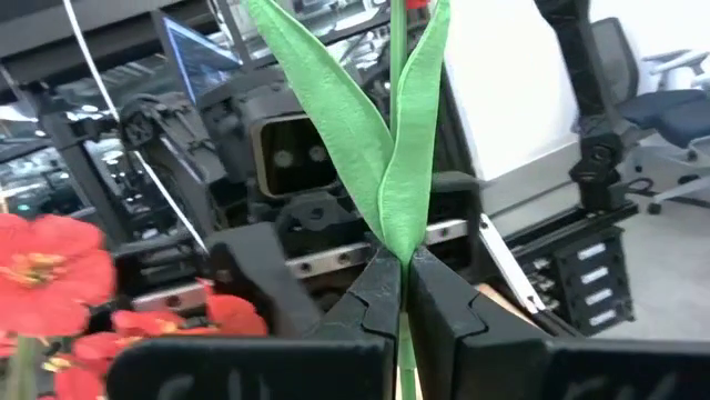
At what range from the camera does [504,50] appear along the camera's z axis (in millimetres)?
2833

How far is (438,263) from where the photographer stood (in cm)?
9.2

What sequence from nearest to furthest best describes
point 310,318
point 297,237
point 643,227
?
point 310,318
point 297,237
point 643,227

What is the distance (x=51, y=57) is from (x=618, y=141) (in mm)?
3596

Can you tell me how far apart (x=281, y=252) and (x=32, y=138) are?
3.806 meters

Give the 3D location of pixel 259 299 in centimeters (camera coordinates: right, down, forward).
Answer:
(-4.0, 3.8, 14.3)

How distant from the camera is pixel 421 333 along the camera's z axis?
0.270 ft

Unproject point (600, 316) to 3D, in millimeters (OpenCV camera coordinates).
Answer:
(413, 191, 606)

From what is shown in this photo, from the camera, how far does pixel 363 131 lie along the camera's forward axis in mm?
107

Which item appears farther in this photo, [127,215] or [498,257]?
[127,215]

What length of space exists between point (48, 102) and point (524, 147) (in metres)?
3.952

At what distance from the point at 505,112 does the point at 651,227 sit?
148.6cm

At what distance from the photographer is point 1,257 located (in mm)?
98

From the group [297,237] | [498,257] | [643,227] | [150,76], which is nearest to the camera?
[297,237]

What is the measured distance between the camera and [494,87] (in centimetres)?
295.1

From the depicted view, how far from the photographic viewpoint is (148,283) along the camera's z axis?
156 mm

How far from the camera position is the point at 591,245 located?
0.578m

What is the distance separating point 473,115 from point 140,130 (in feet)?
9.934

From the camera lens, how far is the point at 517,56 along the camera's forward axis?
9.196ft

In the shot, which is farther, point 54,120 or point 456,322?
point 54,120

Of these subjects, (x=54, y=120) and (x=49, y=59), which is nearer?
(x=54, y=120)

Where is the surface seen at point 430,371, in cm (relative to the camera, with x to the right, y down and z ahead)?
(1.5, 3.5, 7.5)
